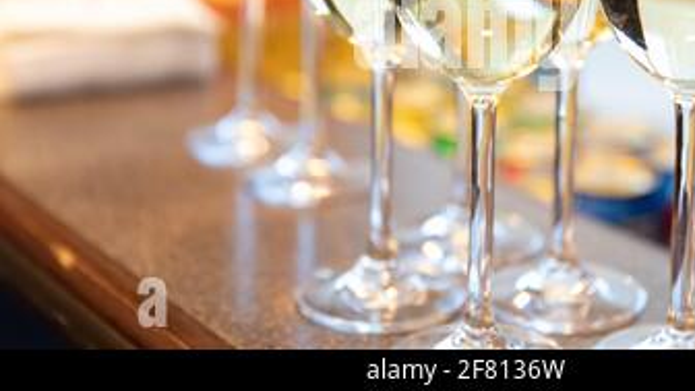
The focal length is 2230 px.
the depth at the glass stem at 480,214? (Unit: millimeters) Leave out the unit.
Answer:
780
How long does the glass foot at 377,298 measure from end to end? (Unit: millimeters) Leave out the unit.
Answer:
63
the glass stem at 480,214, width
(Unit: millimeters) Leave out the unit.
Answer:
8
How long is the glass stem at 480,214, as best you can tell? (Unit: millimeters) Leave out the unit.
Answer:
82
